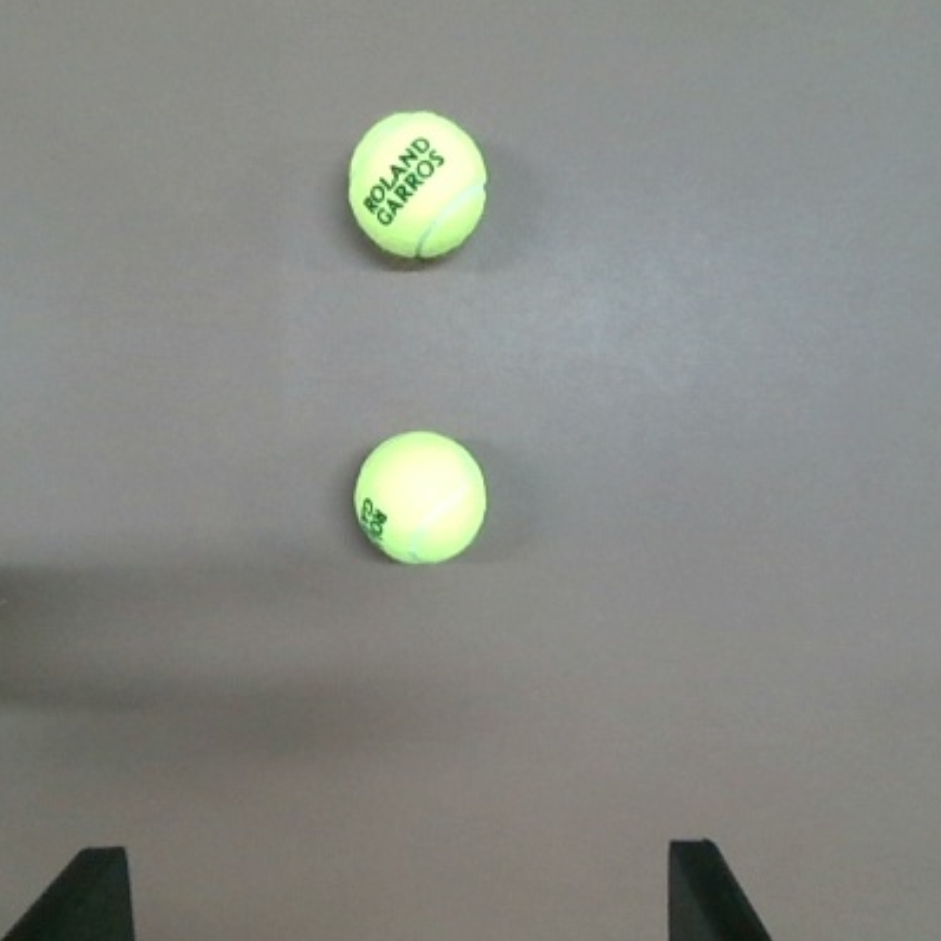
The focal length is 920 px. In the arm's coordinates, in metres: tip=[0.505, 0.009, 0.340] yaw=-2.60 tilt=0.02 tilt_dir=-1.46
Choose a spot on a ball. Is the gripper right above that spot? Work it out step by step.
Ball: pixel (416, 170)
Going straight down, the gripper lands at: (429, 577)
Offset right in the picture ≈ -0.003 m
Offset up in the picture ≈ 0.201 m
Picture right, in the arm's axes = (cos(yaw), sin(yaw)) = (cos(-2.60), sin(-2.60)) = (-0.857, -0.516)
Picture up, in the arm's axes = (-sin(yaw), cos(yaw)) = (0.516, -0.857)
Move = offset right × picture right + offset up × picture up = -0.003 × (-0.857, -0.516) + 0.201 × (0.516, -0.857) = (0.106, -0.171) m
Target = tip + move = (0.505, 0.009) + (0.106, -0.171) = (0.611, -0.162) m
Length of the move = √(0.106² + (-0.171)²) = 0.201 m
Lined up (within 0.02 m)? 0.201 ≥ 0.02, so no
